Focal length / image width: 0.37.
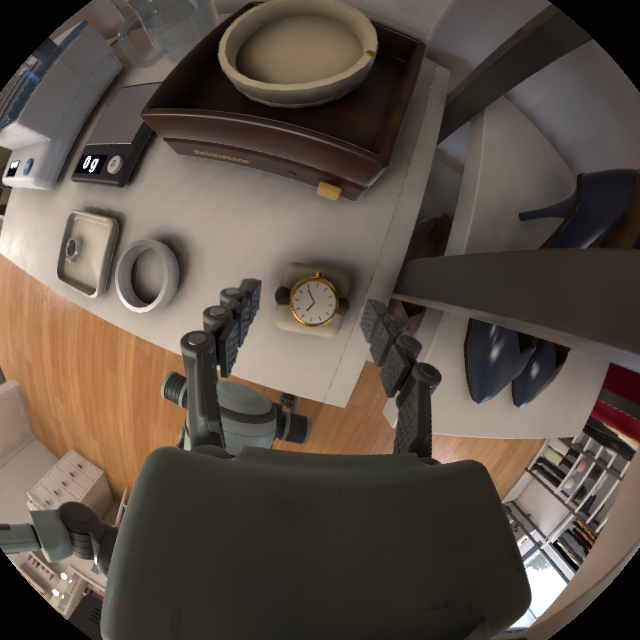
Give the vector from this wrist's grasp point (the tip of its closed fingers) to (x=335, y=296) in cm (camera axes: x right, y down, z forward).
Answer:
(1.4, -1.2, 0.4)

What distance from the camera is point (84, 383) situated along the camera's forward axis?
3.401 ft

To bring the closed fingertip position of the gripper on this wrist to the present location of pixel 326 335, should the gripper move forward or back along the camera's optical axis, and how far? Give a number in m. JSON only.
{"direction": "forward", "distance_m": 0.021}

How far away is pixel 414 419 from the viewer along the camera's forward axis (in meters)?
0.076

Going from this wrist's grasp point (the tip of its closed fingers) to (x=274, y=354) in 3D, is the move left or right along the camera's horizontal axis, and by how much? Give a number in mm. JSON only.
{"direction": "left", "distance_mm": 34}

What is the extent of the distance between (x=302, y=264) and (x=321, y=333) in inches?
1.99

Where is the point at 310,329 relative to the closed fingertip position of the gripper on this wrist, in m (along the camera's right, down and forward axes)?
(-0.002, 0.010, 0.016)

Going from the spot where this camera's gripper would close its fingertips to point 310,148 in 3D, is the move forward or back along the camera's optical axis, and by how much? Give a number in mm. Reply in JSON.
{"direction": "back", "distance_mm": 41}

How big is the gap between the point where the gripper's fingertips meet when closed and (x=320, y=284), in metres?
0.020

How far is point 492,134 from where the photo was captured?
0.480ft

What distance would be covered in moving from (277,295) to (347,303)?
0.049 metres

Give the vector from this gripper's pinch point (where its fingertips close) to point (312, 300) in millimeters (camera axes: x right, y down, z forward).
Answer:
(-1, -9, 2)

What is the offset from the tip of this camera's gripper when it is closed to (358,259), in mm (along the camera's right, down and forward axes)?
(36, -46, 38)

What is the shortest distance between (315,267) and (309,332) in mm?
46

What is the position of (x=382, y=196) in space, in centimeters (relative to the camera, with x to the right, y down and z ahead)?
(5.4, -10.6, 17.9)

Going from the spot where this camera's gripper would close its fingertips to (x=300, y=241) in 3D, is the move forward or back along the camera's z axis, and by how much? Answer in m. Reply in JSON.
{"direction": "forward", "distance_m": 0.030}

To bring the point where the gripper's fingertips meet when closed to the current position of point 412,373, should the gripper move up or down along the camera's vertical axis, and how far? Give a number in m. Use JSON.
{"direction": "down", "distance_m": 0.028}

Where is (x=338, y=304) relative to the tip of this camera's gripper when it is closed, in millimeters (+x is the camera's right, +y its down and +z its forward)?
(16, -6, 6)

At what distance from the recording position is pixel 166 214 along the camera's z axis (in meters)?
0.162

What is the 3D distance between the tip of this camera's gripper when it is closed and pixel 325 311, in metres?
0.009
